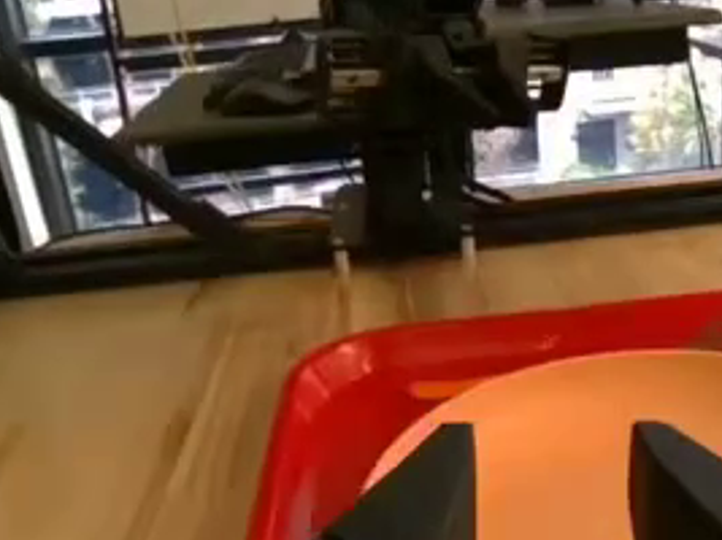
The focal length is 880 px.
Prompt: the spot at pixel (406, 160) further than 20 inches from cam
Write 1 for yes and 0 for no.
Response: 1

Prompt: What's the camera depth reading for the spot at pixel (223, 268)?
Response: 30.3 inches

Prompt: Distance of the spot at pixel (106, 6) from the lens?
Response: 120.3 inches

